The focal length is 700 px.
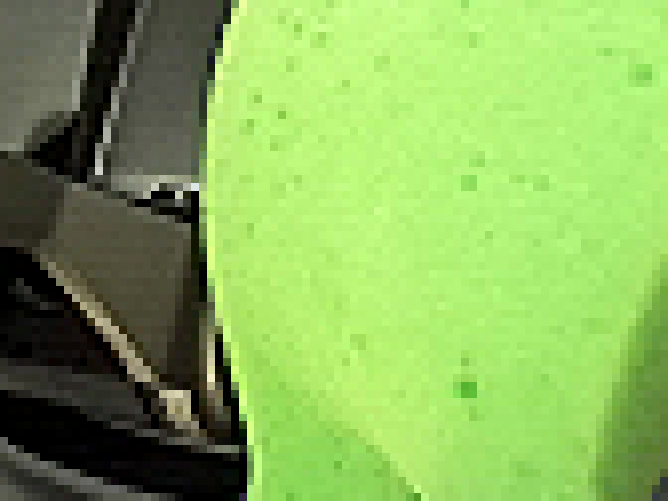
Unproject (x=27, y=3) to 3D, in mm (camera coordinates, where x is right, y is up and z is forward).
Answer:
(-223, 180, 502)

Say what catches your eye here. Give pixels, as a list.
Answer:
- sponge (544, 178)

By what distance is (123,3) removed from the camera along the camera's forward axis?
1.659 feet

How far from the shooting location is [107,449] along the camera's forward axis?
0.45m

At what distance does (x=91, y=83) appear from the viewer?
1.603ft

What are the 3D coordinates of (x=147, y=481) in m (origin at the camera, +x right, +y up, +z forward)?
(-0.107, -0.132, 0.408)

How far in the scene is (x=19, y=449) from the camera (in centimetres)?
43.6

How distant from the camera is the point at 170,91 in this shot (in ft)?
1.58

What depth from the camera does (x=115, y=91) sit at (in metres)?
0.50

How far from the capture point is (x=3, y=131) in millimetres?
492

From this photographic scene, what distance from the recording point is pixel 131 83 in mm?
495
